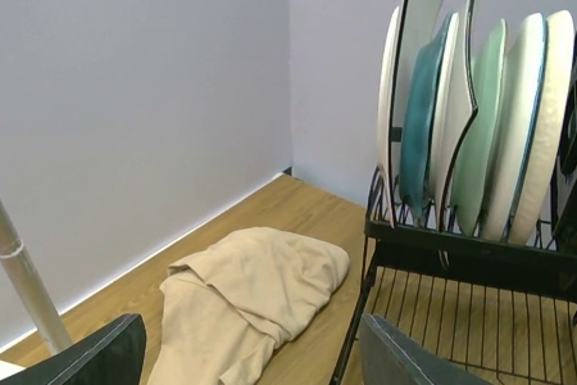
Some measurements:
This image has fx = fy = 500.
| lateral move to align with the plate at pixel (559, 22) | 0.229 meters to the right |
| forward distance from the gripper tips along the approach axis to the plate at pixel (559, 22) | 0.306 meters |
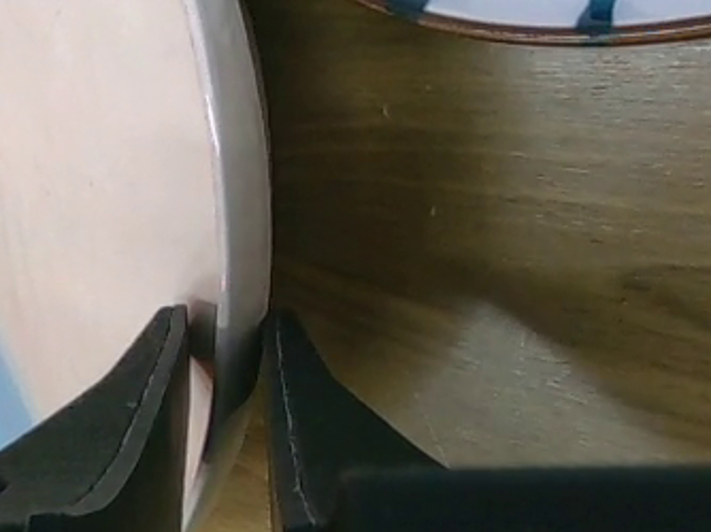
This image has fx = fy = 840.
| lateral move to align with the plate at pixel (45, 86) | 0.046 meters to the left |
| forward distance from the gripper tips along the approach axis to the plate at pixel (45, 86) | 0.074 meters |
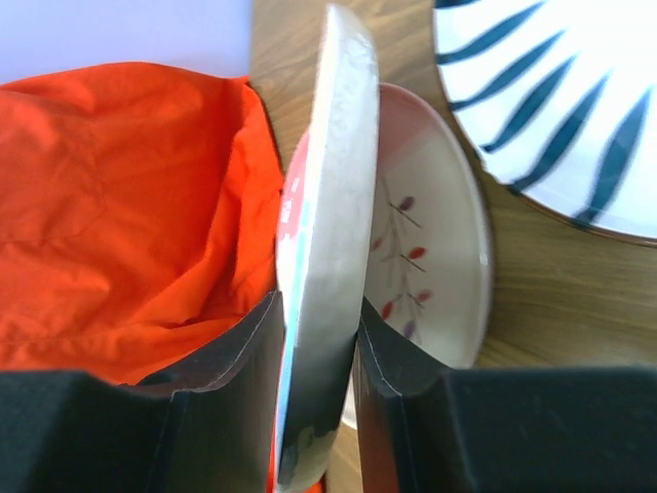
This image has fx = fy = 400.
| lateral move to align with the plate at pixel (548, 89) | 0.087 meters to the right |
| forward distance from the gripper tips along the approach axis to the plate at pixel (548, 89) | 0.058 meters |
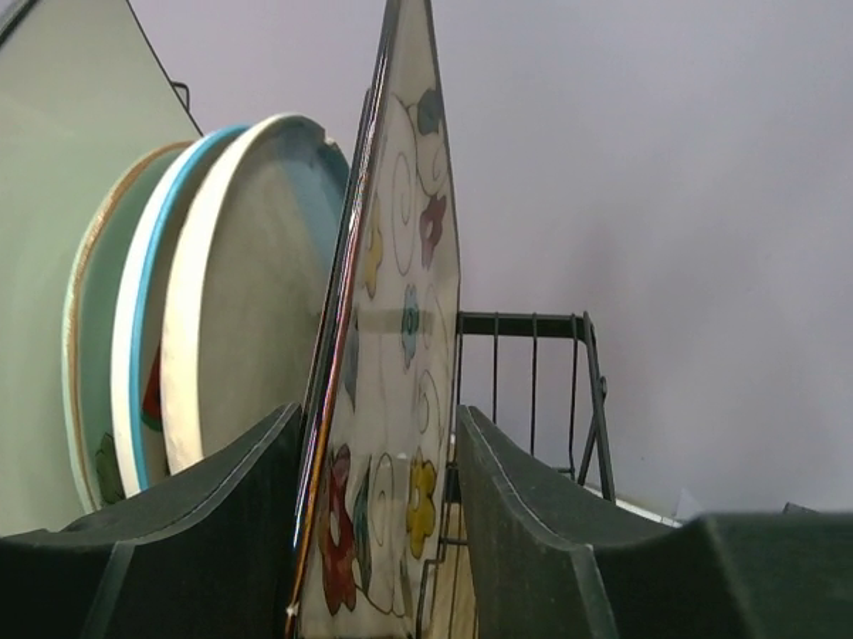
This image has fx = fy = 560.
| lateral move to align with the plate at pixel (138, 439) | 0.068 meters to the left |
